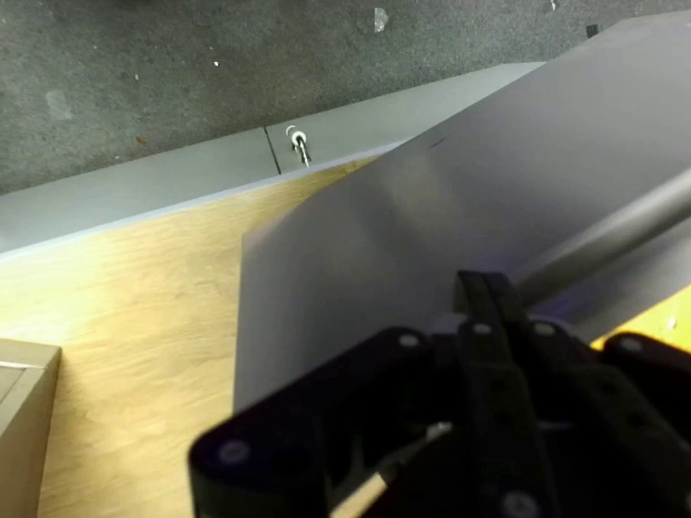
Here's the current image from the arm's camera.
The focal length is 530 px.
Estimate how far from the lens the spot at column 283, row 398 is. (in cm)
In this image, the depth of the spot at column 283, row 398 is roughly 10.5 centimeters.

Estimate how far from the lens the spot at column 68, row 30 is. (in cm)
In this image, the depth of the spot at column 68, row 30 is roughly 119.9 centimeters.

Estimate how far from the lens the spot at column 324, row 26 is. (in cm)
In this image, the depth of the spot at column 324, row 26 is roughly 129.4 centimeters.

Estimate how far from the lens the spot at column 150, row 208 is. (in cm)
In this image, the depth of the spot at column 150, row 208 is roughly 51.2 centimeters.

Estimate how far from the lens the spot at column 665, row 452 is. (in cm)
In this image, the depth of the spot at column 665, row 452 is roughly 7.6 centimeters.

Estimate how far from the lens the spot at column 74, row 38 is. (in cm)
In this image, the depth of the spot at column 74, row 38 is roughly 120.6 centimeters.

